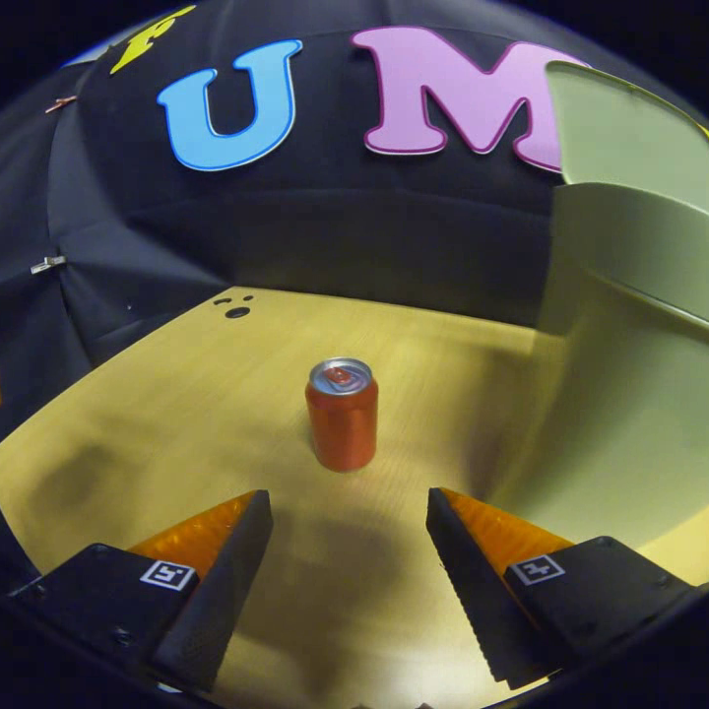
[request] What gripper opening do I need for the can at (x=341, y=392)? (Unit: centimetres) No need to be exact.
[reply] ~6 cm
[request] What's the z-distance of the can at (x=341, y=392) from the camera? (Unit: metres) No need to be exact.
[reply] ~0.25 m
